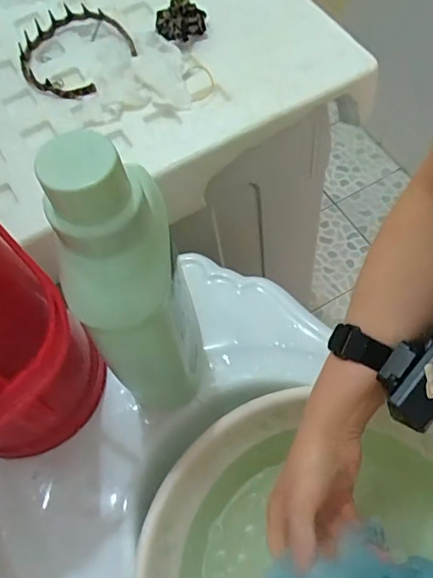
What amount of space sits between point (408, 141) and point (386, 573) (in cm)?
177.5

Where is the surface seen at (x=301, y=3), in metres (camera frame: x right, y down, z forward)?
(0.124, -0.394, 0.731)

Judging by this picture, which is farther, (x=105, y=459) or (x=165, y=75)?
(x=165, y=75)

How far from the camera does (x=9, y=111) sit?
2.259 feet

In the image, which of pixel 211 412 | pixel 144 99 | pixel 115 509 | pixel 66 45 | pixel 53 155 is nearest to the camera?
pixel 53 155

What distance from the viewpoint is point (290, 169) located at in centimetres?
74.4

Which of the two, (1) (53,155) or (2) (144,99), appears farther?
(2) (144,99)

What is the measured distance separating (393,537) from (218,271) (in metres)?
0.350

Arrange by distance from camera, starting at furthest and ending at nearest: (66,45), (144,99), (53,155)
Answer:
1. (66,45)
2. (144,99)
3. (53,155)

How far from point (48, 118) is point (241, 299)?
0.344m

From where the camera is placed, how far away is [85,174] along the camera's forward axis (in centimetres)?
29.0

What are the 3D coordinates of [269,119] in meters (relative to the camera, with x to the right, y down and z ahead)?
(0.069, -0.203, 0.624)

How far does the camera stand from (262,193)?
76.9 centimetres

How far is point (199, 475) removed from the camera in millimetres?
451

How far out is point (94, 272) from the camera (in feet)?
1.053

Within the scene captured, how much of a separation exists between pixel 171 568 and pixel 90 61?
630 millimetres

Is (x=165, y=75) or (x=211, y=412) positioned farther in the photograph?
(x=165, y=75)

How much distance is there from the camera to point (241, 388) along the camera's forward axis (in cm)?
52.3

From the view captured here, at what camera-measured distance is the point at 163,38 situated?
689 millimetres

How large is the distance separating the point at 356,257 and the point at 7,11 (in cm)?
109.0

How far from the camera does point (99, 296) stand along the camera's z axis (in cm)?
32.7

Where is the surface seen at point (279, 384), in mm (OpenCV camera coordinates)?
(71, 109, 522)

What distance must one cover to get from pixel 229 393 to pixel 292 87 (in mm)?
413
